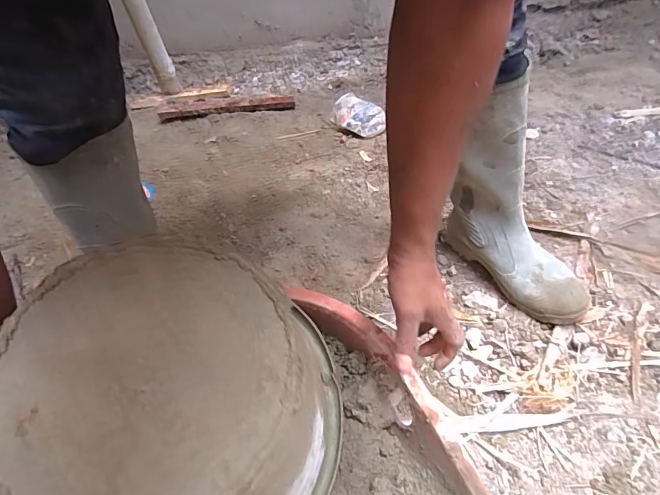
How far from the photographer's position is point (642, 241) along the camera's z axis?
0.767 meters

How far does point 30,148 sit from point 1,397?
1.015ft

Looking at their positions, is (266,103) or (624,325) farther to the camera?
(266,103)

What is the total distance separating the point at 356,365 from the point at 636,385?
1.282 feet

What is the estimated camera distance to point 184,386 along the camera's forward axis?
26.2 centimetres

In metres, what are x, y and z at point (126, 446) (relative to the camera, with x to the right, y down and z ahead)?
(-0.118, 0.115, 0.243)

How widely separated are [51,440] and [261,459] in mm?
122

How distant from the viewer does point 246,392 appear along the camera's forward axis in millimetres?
266

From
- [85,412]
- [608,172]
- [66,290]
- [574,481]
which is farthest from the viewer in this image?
[608,172]

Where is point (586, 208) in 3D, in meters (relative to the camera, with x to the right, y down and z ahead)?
(0.515, -0.079, 0.844)

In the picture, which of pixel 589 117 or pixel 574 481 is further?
pixel 589 117

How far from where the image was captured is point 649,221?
0.803 m

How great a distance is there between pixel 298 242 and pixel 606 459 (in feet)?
1.814

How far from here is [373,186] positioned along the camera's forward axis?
37.31 inches

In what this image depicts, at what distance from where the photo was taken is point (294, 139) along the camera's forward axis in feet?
3.817

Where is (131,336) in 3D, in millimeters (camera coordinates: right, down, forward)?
(-131, 59, 279)

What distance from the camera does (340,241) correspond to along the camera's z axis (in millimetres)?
794

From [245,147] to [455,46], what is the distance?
871mm

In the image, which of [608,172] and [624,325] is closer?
[624,325]

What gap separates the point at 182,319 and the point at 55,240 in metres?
0.743

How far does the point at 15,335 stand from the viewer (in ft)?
0.921

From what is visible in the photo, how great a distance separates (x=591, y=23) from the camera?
1.500 m

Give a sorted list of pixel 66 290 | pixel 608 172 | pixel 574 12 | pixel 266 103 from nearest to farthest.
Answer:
pixel 66 290, pixel 608 172, pixel 266 103, pixel 574 12
